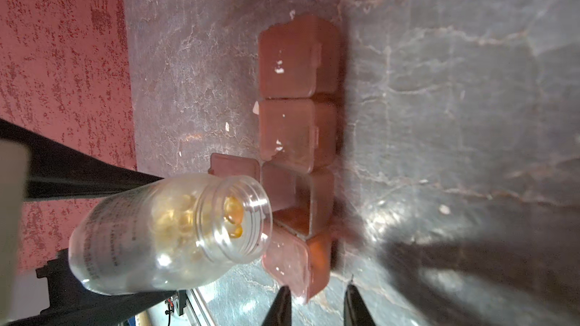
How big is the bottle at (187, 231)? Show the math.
Real size ≈ 9.2 cm
Edges: (69, 256), (271, 214)
Size in the image = √((271 - 69)² + (256 - 214)²) = 206 px
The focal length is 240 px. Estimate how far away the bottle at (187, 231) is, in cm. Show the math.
Distance = focal length × real size / size in the image = 240 × 9.2 / 206 = 10.7 cm
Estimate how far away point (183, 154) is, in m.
0.294
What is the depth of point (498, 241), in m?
0.074
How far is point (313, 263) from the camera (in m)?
0.108
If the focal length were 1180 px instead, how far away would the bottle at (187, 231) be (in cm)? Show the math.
Distance = focal length × real size / size in the image = 1180 × 9.2 / 206 = 52.7 cm
